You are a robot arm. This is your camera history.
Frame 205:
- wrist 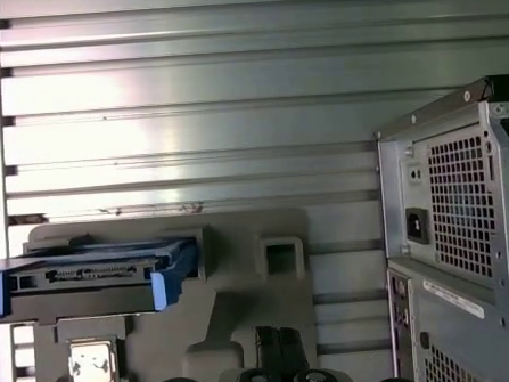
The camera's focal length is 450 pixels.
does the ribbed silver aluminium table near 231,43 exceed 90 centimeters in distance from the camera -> nope
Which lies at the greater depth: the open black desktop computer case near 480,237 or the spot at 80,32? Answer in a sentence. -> The spot at 80,32 is the farther one.
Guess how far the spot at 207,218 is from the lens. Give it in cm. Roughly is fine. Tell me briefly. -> About 35 centimeters.
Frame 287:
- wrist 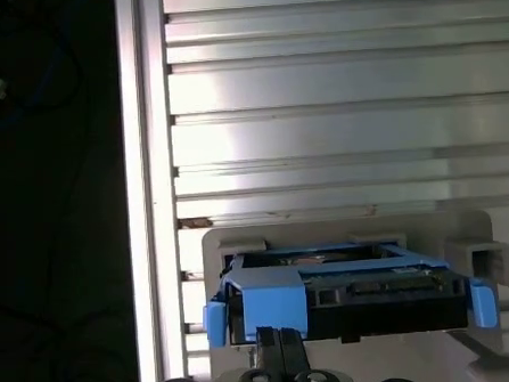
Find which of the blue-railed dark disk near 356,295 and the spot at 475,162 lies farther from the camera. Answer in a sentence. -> It's the spot at 475,162.
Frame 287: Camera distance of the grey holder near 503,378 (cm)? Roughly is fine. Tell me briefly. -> Close to 20 centimeters.
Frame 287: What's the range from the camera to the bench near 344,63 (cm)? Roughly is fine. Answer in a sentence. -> I'd estimate 34 centimeters.
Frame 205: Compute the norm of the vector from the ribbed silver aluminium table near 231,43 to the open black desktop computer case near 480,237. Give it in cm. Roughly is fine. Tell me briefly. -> Roughly 23 centimeters in a straight line.
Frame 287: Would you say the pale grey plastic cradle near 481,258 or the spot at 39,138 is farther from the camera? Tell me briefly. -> Probably the spot at 39,138.
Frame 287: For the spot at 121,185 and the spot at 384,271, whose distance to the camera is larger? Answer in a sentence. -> It's the spot at 121,185.
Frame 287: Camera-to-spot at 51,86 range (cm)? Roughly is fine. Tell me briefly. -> About 116 centimeters.
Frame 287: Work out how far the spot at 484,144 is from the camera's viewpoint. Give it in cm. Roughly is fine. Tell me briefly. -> Somewhere near 34 centimeters.
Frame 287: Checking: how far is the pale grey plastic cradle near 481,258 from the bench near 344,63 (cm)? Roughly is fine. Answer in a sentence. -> The distance is about 17 centimeters.
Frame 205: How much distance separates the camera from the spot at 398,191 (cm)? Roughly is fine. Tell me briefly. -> Looks like 35 centimeters.
